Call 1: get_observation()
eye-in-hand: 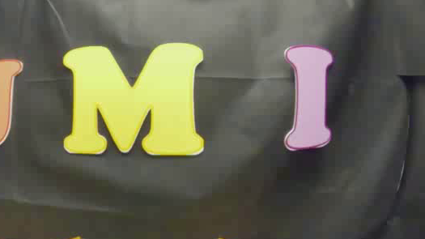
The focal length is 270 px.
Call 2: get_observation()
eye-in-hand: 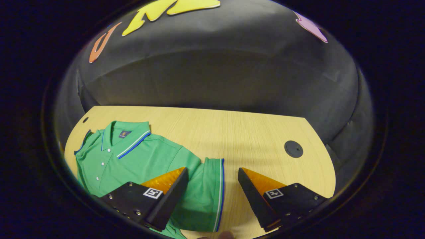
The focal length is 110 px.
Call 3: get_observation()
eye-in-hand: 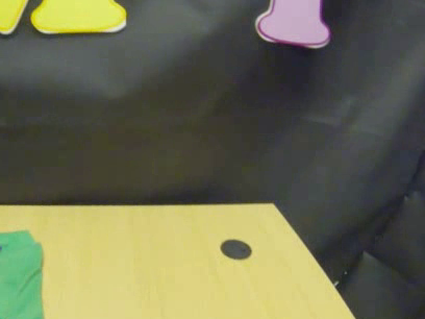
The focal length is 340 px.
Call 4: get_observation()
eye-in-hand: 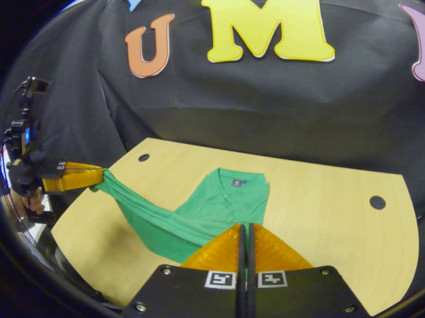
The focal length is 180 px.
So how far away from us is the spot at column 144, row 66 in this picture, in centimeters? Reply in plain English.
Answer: Estimated at 57.3 cm.
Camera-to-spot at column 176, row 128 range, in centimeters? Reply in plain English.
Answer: It's about 69.1 cm away.
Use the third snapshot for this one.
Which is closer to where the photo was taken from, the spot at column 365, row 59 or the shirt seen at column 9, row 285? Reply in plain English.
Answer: That's the shirt seen at column 9, row 285.
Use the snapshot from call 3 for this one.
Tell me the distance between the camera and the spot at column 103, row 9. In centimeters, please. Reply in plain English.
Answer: About 46.1 cm from the camera.
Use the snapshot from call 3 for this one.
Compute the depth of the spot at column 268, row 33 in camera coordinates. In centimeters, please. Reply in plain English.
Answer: I'd say 54.0 cm.
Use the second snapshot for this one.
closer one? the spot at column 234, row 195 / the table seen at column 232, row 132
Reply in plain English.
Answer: I'd say the spot at column 234, row 195.
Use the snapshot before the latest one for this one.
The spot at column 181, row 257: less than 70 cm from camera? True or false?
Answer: true
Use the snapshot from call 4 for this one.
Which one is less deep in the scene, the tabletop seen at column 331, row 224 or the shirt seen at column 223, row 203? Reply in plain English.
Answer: The tabletop is in front.
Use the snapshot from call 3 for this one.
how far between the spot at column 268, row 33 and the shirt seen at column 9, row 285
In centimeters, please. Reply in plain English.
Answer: About 60.0 cm, straight-line.
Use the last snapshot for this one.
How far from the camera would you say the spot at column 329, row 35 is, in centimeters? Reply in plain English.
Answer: The spot at column 329, row 35 sits about 22.8 cm away.
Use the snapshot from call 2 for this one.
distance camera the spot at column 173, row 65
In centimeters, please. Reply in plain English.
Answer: Roughly 22.0 cm.
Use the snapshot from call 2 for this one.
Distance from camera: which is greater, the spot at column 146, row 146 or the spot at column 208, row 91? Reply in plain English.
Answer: I'd go with the spot at column 208, row 91.
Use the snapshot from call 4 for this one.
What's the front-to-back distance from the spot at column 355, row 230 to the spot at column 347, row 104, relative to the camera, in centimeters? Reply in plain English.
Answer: Approximately 6.2 cm.
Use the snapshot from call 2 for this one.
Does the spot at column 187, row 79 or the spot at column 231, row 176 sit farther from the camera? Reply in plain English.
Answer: Probably the spot at column 187, row 79.
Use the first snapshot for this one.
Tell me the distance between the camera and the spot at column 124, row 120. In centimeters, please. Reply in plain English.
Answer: Looks like 60.2 cm.
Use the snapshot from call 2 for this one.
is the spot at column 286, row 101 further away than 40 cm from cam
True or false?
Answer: false
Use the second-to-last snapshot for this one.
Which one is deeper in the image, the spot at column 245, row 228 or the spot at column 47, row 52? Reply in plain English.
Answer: The spot at column 245, row 228 is deeper.
